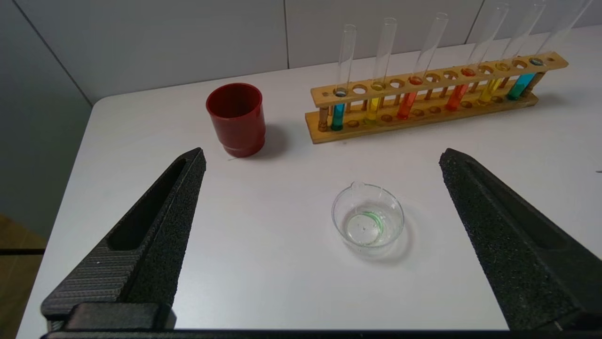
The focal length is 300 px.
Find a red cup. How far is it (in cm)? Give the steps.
Location: (235, 108)
Endpoints: (227, 84), (254, 153)
Size in pixels = sqrt((254 - 227)^2 + (153 - 84)^2) = 74 px
Real size: about 11.2 cm
Distance = focal length * real size / size in pixels = 300 * 11.2 / 74 = 45.4 cm
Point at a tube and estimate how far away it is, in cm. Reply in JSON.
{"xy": [415, 76], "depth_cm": 44.9}
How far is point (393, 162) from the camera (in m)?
0.466
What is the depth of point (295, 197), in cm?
43.5
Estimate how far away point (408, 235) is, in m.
0.393
